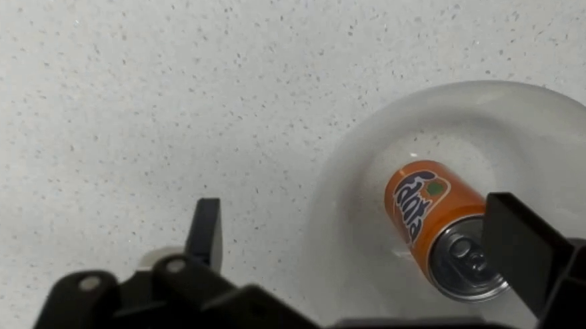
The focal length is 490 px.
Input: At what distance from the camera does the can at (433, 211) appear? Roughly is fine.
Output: That's 29 cm.
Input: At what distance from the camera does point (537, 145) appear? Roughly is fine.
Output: That's 35 cm.
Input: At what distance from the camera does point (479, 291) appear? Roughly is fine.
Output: That's 27 cm.
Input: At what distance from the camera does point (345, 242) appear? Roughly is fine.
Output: That's 39 cm.
